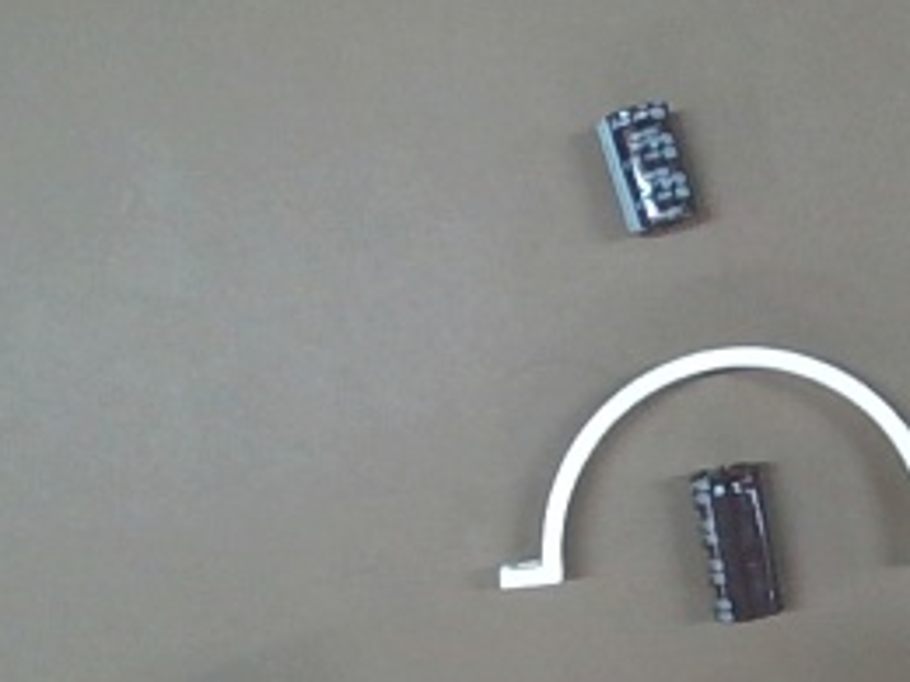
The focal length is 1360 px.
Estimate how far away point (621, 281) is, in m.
0.562
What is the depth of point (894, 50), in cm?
55.0
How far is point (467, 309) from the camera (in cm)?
56.6
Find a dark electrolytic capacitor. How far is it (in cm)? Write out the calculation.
Location: (726, 494)
Opposite edges: (724, 465), (748, 620)
Size in the image = √((748 - 724)² + (620 - 465)²) = 157 px
Real size ≈ 6.3 cm
Depth = focal length · real size / size in the image = 1360 · 6.3 / 157 = 54.6 cm
